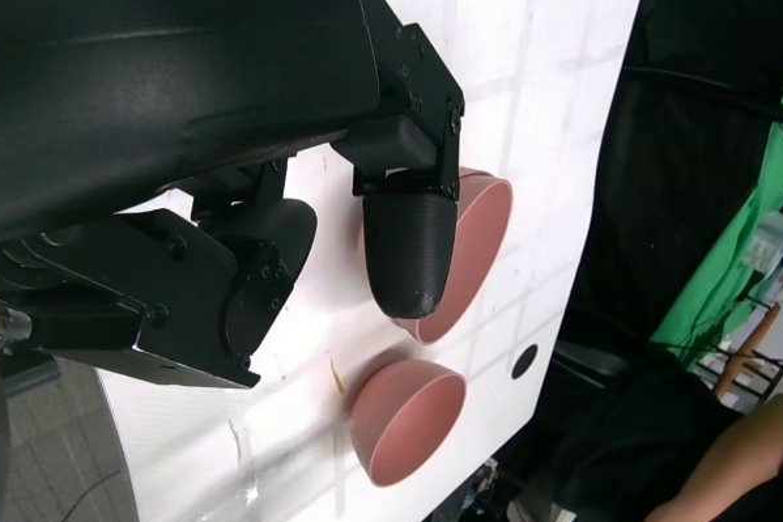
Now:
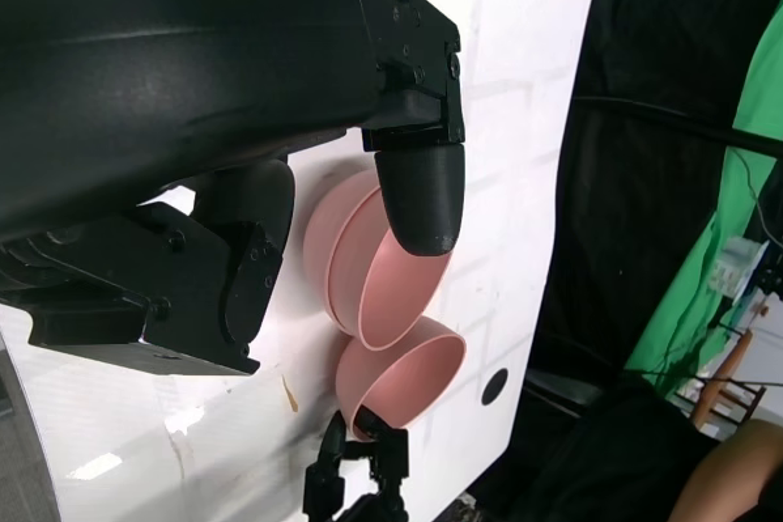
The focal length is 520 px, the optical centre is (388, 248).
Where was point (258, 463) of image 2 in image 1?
[305, 441]
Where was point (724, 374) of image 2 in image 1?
[750, 348]
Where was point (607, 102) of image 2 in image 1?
[647, 73]
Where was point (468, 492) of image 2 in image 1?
[492, 457]
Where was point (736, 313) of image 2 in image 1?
[764, 284]
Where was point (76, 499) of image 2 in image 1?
[147, 478]
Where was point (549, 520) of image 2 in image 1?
[570, 484]
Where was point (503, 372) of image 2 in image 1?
[534, 347]
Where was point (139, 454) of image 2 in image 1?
[202, 436]
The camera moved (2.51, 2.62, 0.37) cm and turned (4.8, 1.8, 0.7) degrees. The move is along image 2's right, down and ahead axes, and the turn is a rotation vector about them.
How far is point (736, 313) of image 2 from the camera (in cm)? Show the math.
Match in image 1: (764, 284)
Lens distortion: small
Corrected for the turn = (764, 284) rotated by (-4.8, -1.8, -0.7) degrees = (744, 322)
Disparity in y = 322 - 313 = 9 px, too small to triangulate
Estimated depth: about 137.1 cm
